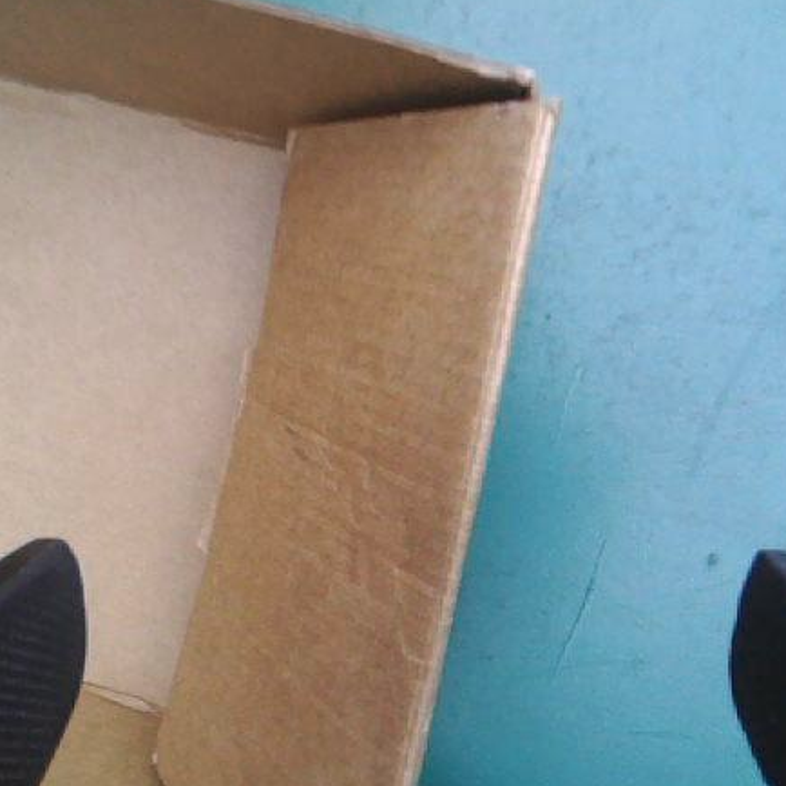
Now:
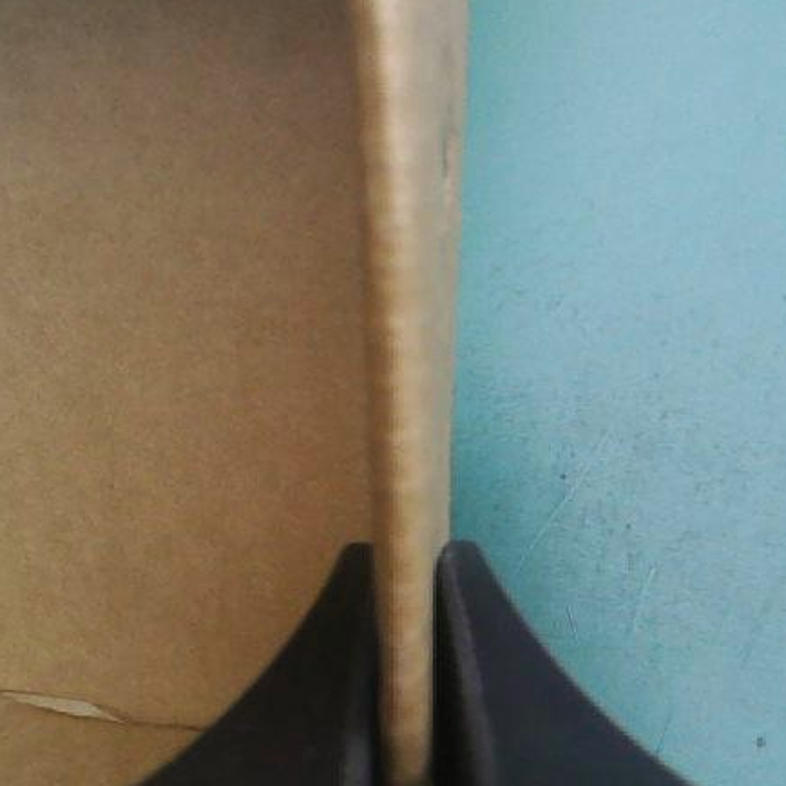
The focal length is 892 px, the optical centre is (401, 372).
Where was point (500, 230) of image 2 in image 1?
out of view
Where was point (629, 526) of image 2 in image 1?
[549, 315]
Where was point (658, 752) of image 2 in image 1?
[591, 583]
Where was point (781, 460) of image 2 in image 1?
[744, 210]
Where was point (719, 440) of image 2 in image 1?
[665, 190]
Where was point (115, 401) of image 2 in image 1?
out of view
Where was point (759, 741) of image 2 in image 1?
[711, 559]
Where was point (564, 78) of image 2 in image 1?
out of view
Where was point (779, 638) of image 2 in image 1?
[737, 436]
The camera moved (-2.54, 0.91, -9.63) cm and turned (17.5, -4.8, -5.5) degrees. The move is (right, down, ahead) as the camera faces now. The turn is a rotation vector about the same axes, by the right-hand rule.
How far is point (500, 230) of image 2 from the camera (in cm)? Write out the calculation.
Match in image 1: out of view, so can't triangulate
Depth by eye ≈ 40.4 cm
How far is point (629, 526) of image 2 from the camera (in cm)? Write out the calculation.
Match in image 1: (549, 315)
Lens distortion: small
Without the rotation = (549, 315) rotated by (-17.5, 4.8, 5.5) degrees = (625, 612)
Shift in y = 612 - 526 = 86 px
Pixels from centre = 612 - 372 = 240 px
Depth = (focal length * move down - pixels from centre * move ahead) / shift = (892 * 0.91 - 240 * (-9.63)) / 86 = (811.72 - (-2311.2)) / 86 = 3122.92 / 86 = 36.3 cm
